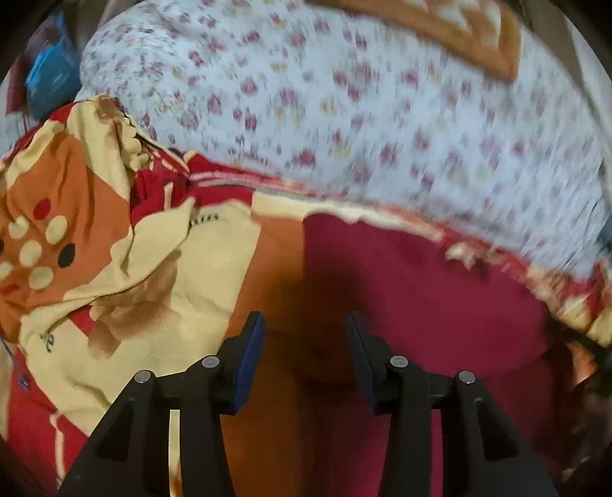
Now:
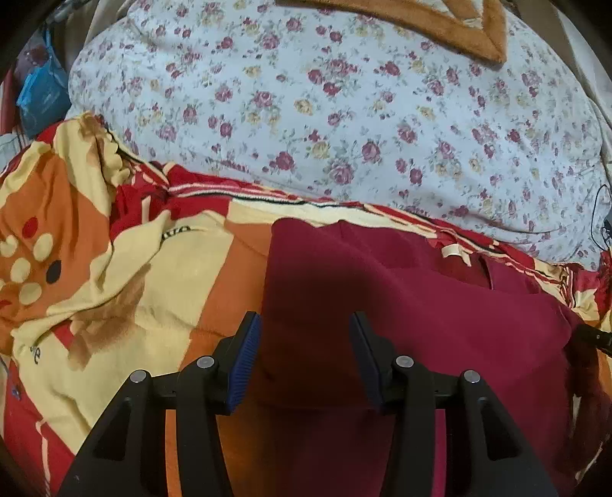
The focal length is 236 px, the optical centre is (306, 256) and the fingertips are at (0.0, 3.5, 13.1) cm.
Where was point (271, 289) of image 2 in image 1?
[305, 281]
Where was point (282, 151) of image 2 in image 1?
[305, 148]
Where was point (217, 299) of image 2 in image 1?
[250, 288]
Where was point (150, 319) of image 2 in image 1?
[186, 304]
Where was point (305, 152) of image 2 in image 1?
[327, 151]
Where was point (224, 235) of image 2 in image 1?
[251, 226]
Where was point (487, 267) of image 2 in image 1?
[484, 270]
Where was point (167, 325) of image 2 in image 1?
[205, 311]
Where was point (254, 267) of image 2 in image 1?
[283, 259]
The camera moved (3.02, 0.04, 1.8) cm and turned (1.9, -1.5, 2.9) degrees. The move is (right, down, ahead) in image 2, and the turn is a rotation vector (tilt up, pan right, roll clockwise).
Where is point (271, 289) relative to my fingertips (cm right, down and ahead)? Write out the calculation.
Same point in image 1: (305, 281)
Lens distortion: small
With the camera's turn undone = (305, 281) rotated by (-1.9, 1.5, -2.9) degrees = (313, 289)
Disparity in x = 313 − 271 = 42 px
Pixels from centre = 313 − 306 = 7 px
Depth = (focal length × move right − pixels from centre × move ahead) ÷ disparity = (236 × 3.02 − 7 × 1.8) ÷ 42 = (712.72 − 12.6) ÷ 42 = 700.12 ÷ 42 = 16.7 cm
Right of the camera = (x − centre x) × depth ÷ focal length = (271 − 306) × 16.7 ÷ 236 = -2.5 cm
Down from the camera = (y − centre y) × depth ÷ focal length = (289 − 256) × 16.7 ÷ 236 = 2.3 cm
Offset = (right, down, depth) − fingertips = (-2.5, 2.3, 16.7) − (0.0, 3.5, 13.1) = (-2.5, -1.2, 3.6) cm
Between the fingers? no
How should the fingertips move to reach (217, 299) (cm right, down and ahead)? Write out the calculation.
Same point in image 1: (250, 288)
Lens distortion: too large to triangulate
Depth by eye ≈ 17.2 cm
Right of the camera ≈ -6.9 cm
Down from the camera ≈ 3.3 cm
Offset = (right, down, depth) − fingertips = (-6.9, 3.3, 17.2) − (0.0, 3.5, 13.1) = (-6.9, -0.2, 4.1) cm
Between the fingers? no
